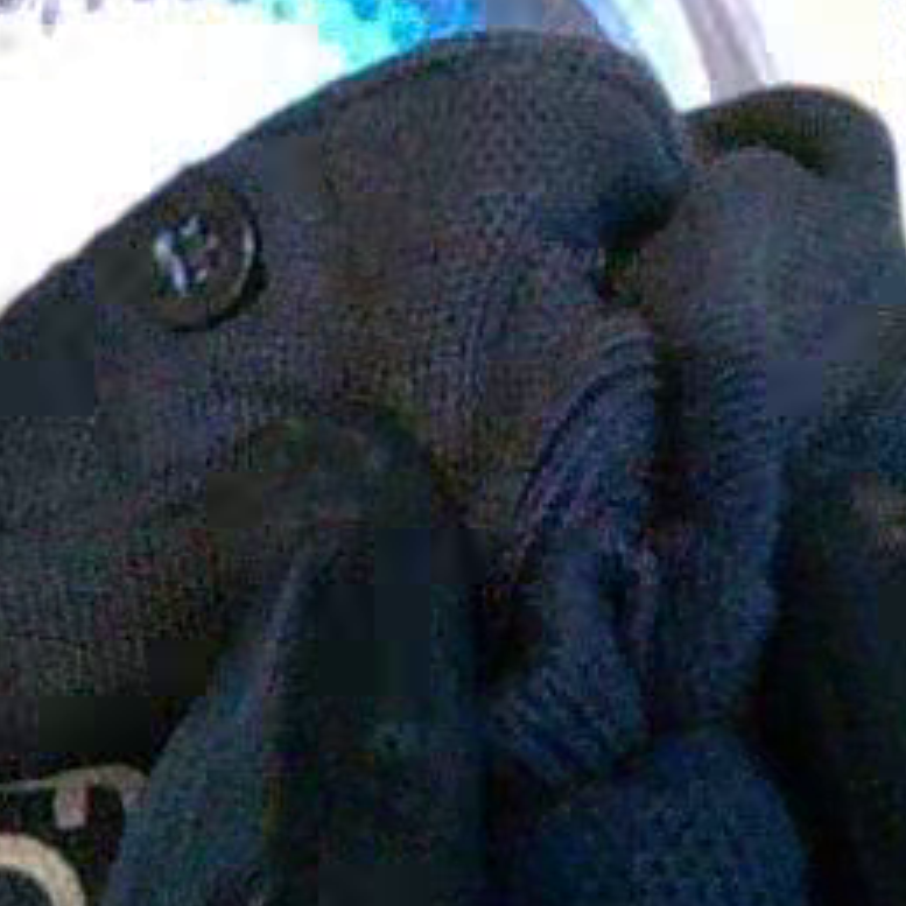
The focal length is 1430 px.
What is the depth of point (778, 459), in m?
0.086
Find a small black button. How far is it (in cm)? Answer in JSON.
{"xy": [187, 264], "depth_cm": 11.3}
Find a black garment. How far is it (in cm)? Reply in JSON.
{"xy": [620, 306], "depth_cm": 9.3}
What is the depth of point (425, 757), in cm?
6.7
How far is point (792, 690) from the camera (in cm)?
7.5
